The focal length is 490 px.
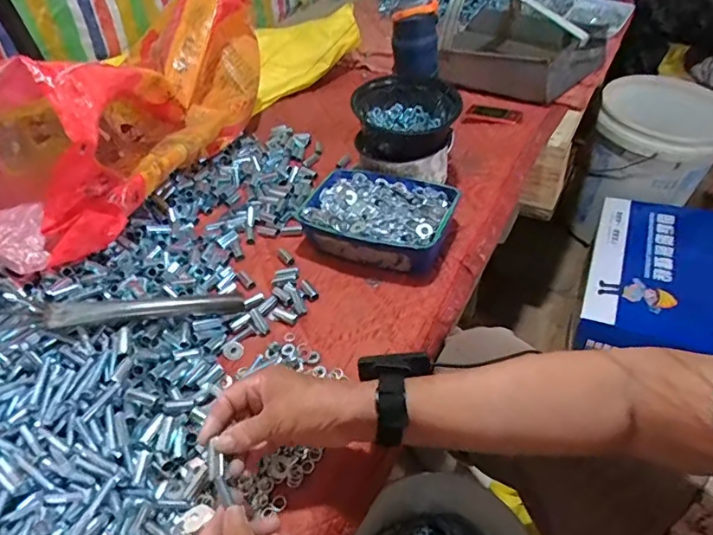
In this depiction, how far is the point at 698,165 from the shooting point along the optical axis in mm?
1116

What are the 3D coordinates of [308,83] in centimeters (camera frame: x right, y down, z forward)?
(-10.8, -41.5, 110.0)

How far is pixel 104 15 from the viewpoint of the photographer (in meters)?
1.039

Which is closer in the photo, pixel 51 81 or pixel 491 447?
pixel 491 447

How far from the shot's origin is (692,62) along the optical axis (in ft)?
5.346

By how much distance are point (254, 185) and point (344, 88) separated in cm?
43.1

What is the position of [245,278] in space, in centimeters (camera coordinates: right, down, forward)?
(-15.3, 1.5, 67.0)

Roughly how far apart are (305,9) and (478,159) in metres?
1.067

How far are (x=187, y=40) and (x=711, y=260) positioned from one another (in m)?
1.039

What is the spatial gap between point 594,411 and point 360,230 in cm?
36.4

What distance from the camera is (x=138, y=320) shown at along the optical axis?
57.5cm

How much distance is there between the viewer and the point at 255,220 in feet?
2.483

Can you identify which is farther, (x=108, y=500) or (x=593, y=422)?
(x=108, y=500)

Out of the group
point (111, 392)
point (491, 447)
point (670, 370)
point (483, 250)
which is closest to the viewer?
point (670, 370)

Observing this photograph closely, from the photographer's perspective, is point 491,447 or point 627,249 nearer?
point 491,447

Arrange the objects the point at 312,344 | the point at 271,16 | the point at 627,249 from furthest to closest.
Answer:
the point at 271,16
the point at 627,249
the point at 312,344

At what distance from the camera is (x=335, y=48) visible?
1.101 meters

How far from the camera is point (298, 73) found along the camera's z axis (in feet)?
3.564

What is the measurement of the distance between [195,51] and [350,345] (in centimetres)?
56.9

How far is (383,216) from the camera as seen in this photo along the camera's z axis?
0.670 m

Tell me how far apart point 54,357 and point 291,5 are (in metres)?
1.347

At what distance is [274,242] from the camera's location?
0.734 meters

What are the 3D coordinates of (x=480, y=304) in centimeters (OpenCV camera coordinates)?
(41.1, 12.2, 161.6)
